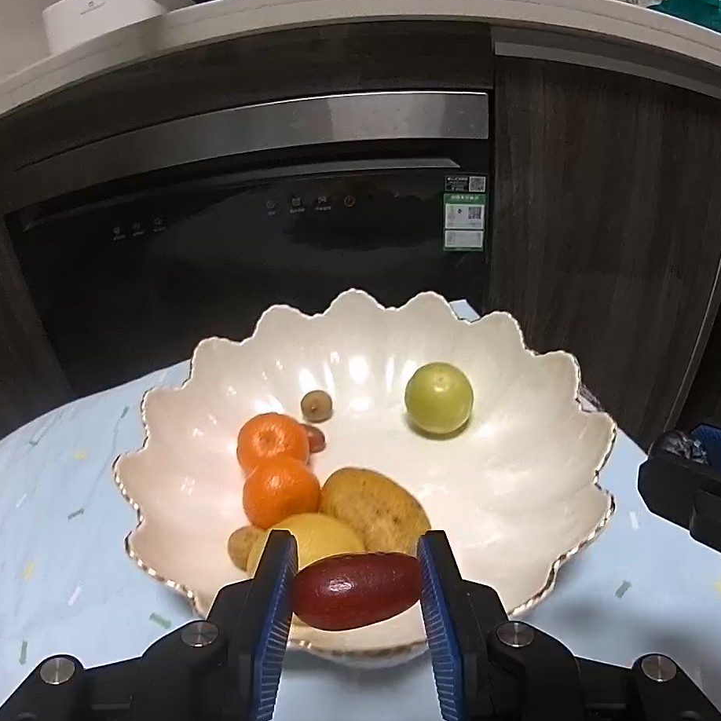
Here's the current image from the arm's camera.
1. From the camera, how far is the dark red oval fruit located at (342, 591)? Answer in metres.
Approx. 0.105 metres.
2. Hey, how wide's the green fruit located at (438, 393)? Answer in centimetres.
Approx. 4.6 centimetres.
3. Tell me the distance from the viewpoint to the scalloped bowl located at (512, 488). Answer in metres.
Approx. 0.288 metres.
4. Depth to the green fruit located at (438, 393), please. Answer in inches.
Approx. 12.3 inches.
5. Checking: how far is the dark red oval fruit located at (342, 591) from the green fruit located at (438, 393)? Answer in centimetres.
Approx. 22.3 centimetres.
